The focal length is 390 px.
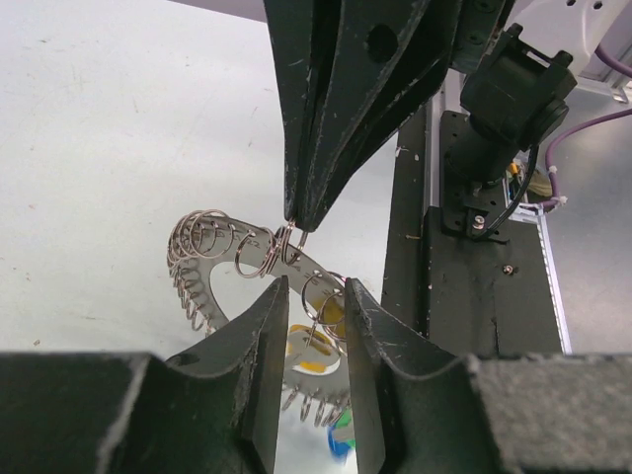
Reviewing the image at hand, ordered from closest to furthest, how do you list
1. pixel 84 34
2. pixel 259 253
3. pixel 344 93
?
pixel 344 93, pixel 259 253, pixel 84 34

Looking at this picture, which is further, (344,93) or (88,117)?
(88,117)

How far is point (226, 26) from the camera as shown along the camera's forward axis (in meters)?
0.56

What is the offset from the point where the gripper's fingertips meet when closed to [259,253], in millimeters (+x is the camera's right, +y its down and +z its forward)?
(-25, -12, 20)

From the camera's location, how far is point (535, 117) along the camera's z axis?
32.2 centimetres

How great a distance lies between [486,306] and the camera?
34.9cm

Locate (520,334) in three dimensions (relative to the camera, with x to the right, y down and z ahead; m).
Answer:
(0.177, 0.083, 0.337)

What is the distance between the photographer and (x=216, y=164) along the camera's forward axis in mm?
404

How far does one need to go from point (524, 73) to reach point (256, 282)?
11.26 inches

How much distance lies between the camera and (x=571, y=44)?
30.1cm

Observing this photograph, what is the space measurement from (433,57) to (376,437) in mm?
114

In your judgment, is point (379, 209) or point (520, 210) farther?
point (520, 210)

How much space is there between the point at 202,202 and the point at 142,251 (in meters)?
0.07

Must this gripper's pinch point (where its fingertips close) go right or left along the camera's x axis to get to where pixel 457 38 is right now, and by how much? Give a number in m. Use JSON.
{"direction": "right", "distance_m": 0.047}

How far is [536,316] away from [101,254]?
390mm

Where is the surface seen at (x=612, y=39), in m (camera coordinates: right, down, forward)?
(0.440, -0.300, 0.575)

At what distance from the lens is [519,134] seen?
334 mm

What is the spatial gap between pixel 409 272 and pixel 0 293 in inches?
13.53

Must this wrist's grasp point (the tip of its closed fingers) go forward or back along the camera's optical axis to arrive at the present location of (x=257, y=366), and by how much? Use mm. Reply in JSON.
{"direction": "back", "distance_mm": 74}

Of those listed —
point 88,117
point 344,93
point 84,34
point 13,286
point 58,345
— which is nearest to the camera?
point 344,93

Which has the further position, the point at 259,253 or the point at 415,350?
the point at 259,253

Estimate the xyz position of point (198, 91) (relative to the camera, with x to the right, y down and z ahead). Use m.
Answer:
(-0.147, -0.182, 0.469)

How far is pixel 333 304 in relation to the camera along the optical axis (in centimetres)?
16.5

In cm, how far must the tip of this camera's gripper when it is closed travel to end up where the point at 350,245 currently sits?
22.4

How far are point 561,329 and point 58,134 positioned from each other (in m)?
0.53

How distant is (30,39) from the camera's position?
0.48m

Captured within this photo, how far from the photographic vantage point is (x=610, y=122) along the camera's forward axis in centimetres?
55.4
